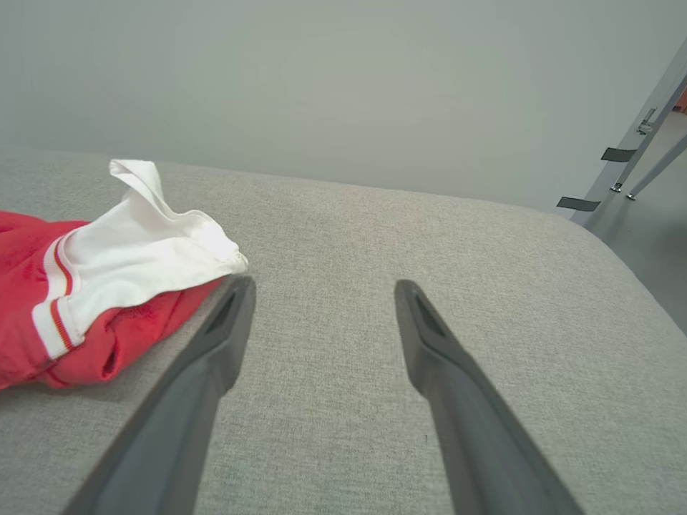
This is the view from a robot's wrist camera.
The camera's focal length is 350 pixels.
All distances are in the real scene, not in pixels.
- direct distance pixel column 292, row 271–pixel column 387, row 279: 3.0 inches
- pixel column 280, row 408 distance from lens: 7.7 inches
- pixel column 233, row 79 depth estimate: 20.9 inches
